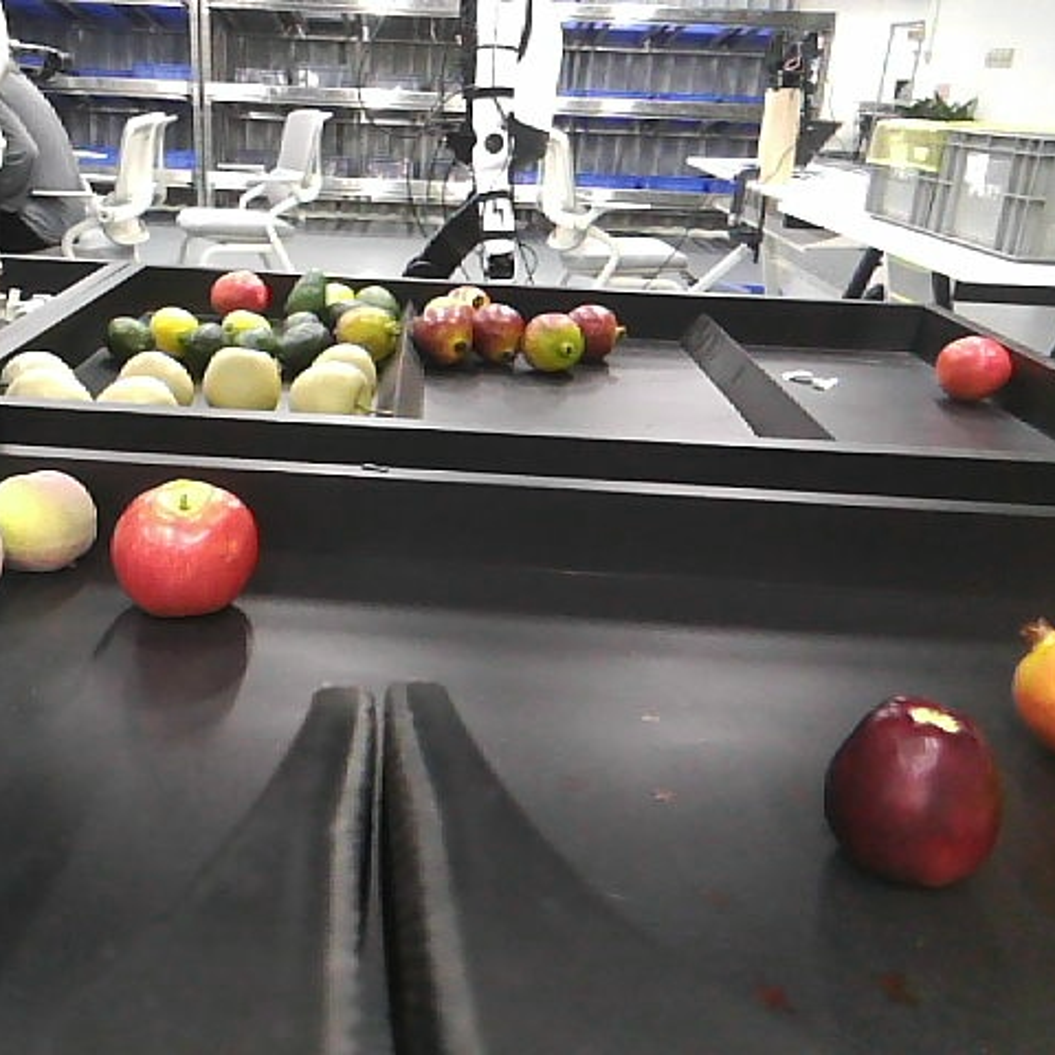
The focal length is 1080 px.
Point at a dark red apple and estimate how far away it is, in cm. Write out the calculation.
Pixel: (601, 328)
Edges: (591, 304), (606, 357)
Size in the image = √((606 − 591)² + (357 − 304)²) = 55 px
Physical size ≈ 7.3 cm
Depth = focal length × physical size / size in the image = 1080 × 7.3 / 55 = 143.3 cm
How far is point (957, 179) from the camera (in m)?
2.186
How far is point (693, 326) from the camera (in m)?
1.580
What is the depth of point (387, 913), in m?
0.115
